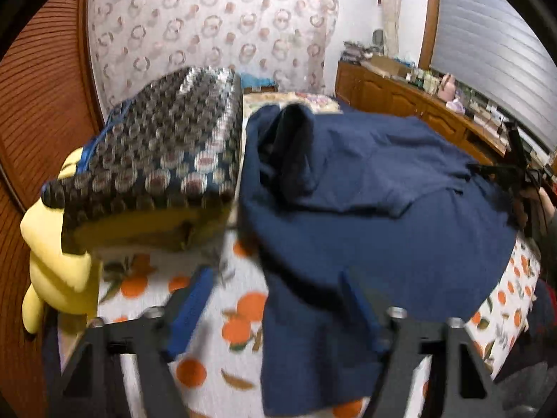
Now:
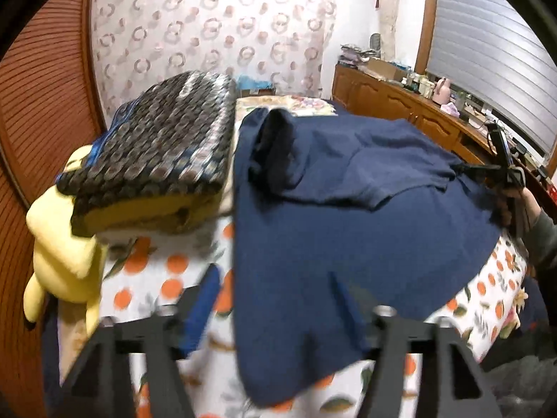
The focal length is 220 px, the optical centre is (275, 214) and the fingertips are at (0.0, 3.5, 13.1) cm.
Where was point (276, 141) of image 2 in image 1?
[294, 140]
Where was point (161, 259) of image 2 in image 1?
[162, 280]
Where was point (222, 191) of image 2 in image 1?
[230, 203]
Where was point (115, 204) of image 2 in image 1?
[108, 218]
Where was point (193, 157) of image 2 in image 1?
[196, 162]
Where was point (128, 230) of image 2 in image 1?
[124, 247]
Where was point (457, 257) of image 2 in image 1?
[478, 265]
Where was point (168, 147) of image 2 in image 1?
[165, 152]
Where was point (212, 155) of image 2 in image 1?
[218, 159]
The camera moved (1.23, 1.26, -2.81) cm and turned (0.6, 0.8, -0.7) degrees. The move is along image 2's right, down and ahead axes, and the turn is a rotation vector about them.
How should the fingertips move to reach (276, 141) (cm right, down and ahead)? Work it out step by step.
Same point in image 1: (294, 140)
Lens distortion: small
With the camera's turn undone = (294, 140) rotated by (-0.6, -0.8, 0.7) degrees = (292, 143)
Parallax in x = 292 - 276 = 16 px
Pixels from centre = 292 - 275 = 17 px
Depth = (focal length * move right - pixels from centre * move ahead) / parallax = (220 * 1.23 - 17 * (-2.81)) / 16 = (270.6 - (-47.77)) / 16 = 318.37 / 16 = 19.9 cm
Right of the camera: about 0.1 cm
Down from the camera: about -6.9 cm
From the fingertips = (right, down, depth) - fingertips = (0.1, -6.9, 19.9) - (0.0, 3.5, 13.1) = (0.1, -10.4, 6.8) cm
Between the fingers? no
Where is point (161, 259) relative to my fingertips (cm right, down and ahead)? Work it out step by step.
Same point in image 1: (162, 280)
Lens distortion: too large to triangulate
Depth: about 18.1 cm
Right of the camera: about -10.5 cm
Down from the camera: about 4.1 cm
From the fingertips = (right, down, depth) - fingertips = (-10.5, 4.1, 18.1) - (0.0, 3.5, 13.1) = (-10.5, 0.6, 5.0) cm
Between the fingers? no
